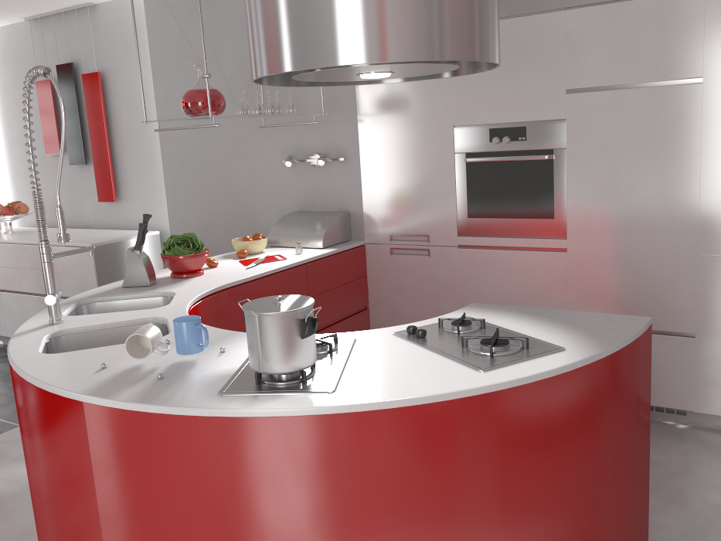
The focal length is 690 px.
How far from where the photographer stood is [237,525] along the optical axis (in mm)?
1696

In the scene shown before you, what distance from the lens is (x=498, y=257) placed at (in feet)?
12.1

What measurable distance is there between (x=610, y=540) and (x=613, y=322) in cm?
64

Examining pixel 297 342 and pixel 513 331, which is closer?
pixel 297 342

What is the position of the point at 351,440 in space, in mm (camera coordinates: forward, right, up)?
(1633, -22, -403)

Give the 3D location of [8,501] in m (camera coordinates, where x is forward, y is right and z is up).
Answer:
(3.07, -1.57, -1.03)

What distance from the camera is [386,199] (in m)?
3.96

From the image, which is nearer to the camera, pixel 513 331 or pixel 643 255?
pixel 513 331

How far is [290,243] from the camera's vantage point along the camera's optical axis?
3999 mm

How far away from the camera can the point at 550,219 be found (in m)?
3.49

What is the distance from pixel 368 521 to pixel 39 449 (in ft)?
3.38

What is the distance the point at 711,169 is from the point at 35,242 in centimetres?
444

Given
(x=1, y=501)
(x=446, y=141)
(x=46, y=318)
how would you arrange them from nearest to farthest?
(x=46, y=318) < (x=1, y=501) < (x=446, y=141)

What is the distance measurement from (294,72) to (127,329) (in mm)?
1174

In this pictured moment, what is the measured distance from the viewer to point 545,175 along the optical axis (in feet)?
11.3

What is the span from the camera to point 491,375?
5.71 ft

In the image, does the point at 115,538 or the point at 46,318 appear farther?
the point at 46,318

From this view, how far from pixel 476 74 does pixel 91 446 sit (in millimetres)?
2617

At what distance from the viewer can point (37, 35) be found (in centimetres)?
562

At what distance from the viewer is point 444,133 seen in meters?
3.69

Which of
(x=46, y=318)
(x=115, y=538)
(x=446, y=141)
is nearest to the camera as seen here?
(x=115, y=538)

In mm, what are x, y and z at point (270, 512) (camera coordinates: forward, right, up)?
(1675, -218, -589)

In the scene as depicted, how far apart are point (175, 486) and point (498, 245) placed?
2377 mm
